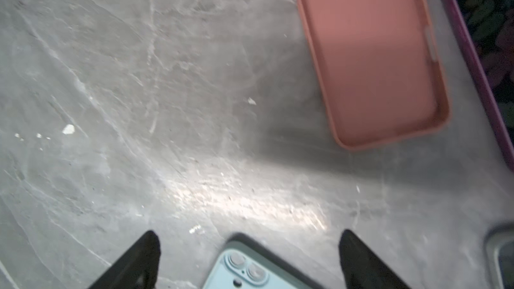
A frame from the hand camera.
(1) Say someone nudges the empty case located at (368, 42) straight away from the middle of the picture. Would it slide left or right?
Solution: right
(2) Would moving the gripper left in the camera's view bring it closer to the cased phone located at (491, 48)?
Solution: no
